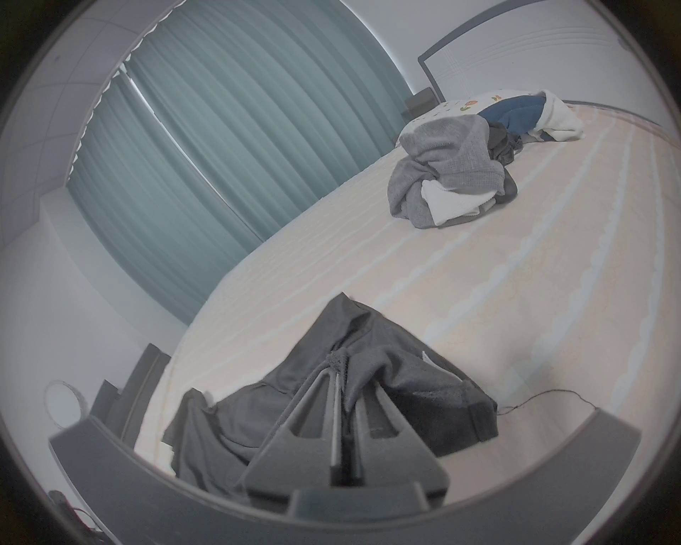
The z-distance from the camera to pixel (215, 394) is 10.5 in.
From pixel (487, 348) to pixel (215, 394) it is 16.5 in.
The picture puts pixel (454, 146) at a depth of 8.0 in.
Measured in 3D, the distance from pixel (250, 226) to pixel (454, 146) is 59.8 in.
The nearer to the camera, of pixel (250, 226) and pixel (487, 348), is pixel (487, 348).
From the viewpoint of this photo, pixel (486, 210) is 8.2 in away.
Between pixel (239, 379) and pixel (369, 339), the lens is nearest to pixel (369, 339).
